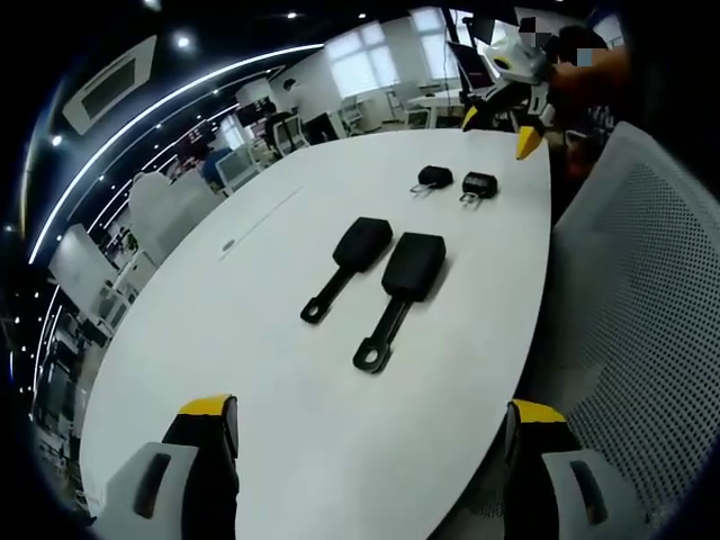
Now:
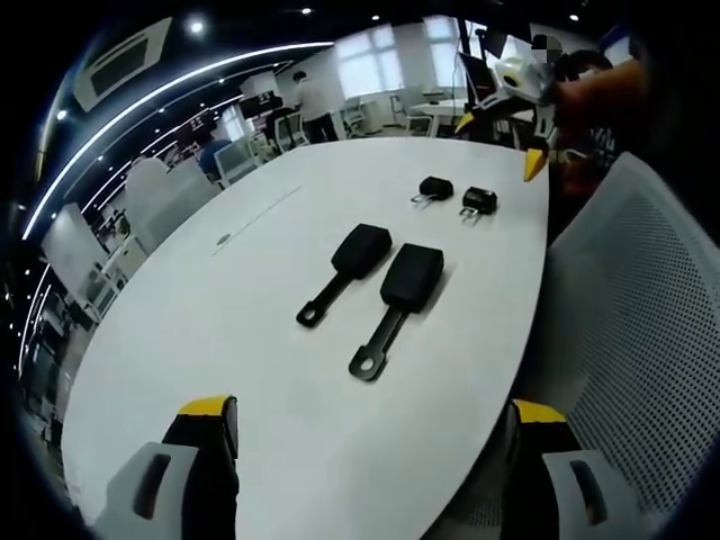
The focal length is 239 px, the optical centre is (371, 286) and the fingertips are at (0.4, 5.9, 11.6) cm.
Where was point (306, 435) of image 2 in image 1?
[311, 433]
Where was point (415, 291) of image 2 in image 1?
[418, 280]
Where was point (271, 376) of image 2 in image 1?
[276, 375]
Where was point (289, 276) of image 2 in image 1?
[292, 275]
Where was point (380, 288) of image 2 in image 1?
[382, 279]
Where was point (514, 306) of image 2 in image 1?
[521, 288]
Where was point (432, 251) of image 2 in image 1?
[432, 238]
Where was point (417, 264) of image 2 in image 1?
[419, 253]
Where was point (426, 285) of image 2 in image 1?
[428, 273]
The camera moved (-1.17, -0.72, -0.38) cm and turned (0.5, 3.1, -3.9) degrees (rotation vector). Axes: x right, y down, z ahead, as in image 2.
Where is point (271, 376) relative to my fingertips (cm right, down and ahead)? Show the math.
In image 1: (276, 375)
Lens distortion: too large to triangulate
Estimated depth ≈ 22.1 cm
Right of the camera ≈ -10.4 cm
Down from the camera ≈ 9.3 cm
From the fingertips = (right, down, depth) − fingertips = (-10.4, 9.3, 22.1) − (0.4, 5.9, 11.6) = (-10.8, 3.4, 10.5) cm
Between the fingers? no
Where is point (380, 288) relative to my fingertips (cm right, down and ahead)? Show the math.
In image 1: (382, 279)
Lens distortion: small
With the camera's turn undone = (382, 279) rotated by (-0.5, -3.1, 3.9) degrees = (369, 281)
Shift in x = 369 − 380 = -11 px
Pixels from centre = 369 − 371 = -2 px
Depth = (focal length × move right − pixels from centre × move ahead) / shift = (239 × (-1.17) − (-2) × (-0.38)) / (-11) = (-279.63 − 0.76) / (-11) = -280.39 / (-11) = 25.5 cm
Right of the camera = (x − centre x) × depth / focal length = (380 − 371) × 25.5 / 239 = 1.0 cm
Down from the camera = (y − centre y) × depth / focal length = (288 − 286) × 25.5 / 239 = 0.2 cm
From the fingertips = (right, down, depth) − fingertips = (1.0, 0.2, 25.5) − (0.4, 5.9, 11.6) = (0.6, -5.7, 13.9) cm
Between the fingers? no
